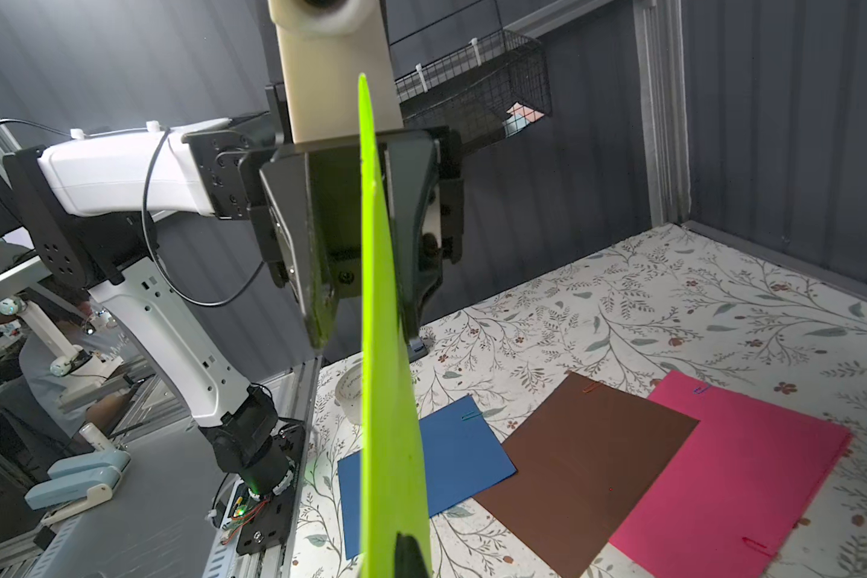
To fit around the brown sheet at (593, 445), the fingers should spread 14.3 cm.
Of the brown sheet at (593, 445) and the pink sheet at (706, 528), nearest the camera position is the pink sheet.
